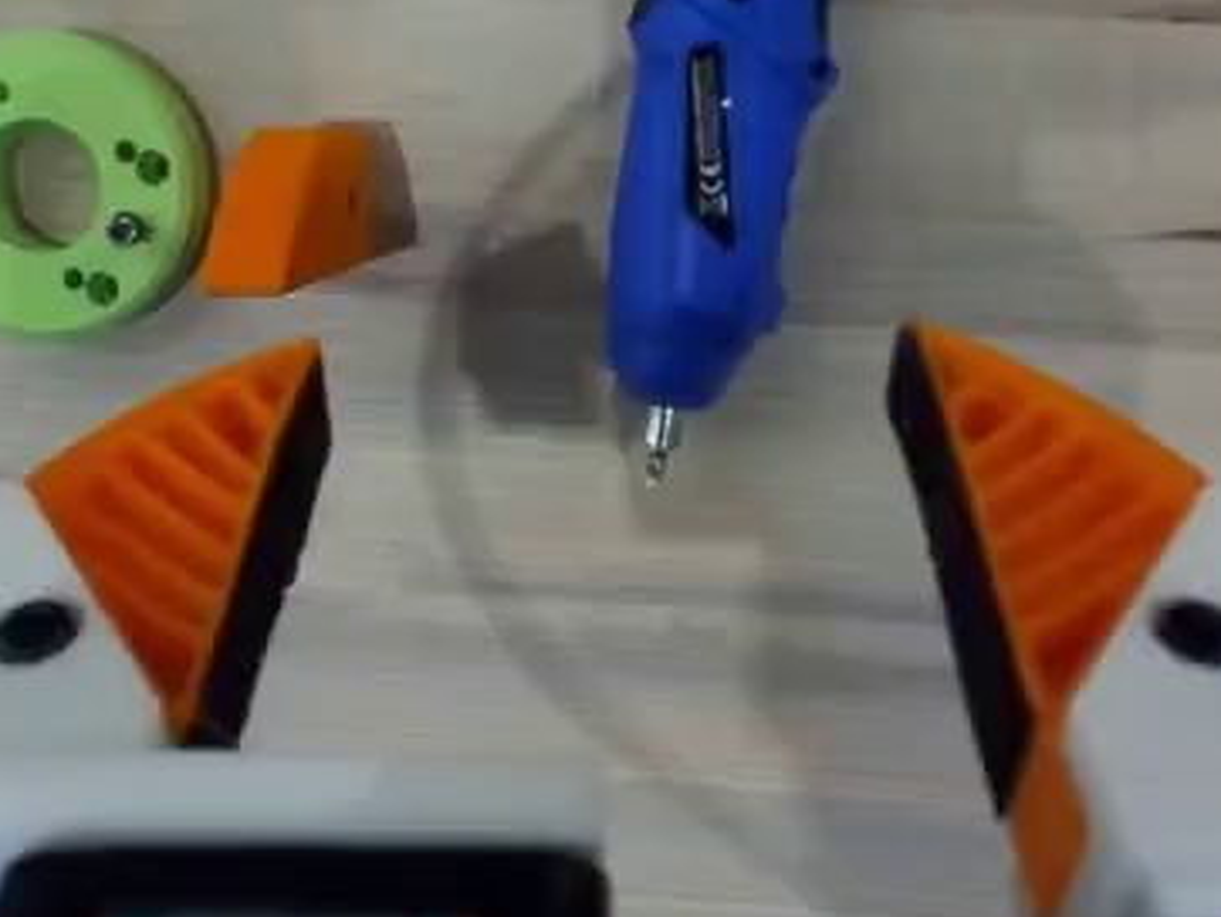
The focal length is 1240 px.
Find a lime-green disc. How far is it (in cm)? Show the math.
Position in the image: (28, 82)
Edge pixels: (52, 32), (52, 333)
Span in pixels = 333 - 32 = 301 px
True span ≈ 8.6 cm
Distance = focal length * true span / span in pixels = 1240 * 8.6 / 301 = 35.4 cm
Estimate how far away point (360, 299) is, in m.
0.37
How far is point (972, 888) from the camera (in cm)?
38.3
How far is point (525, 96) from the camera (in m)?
0.36
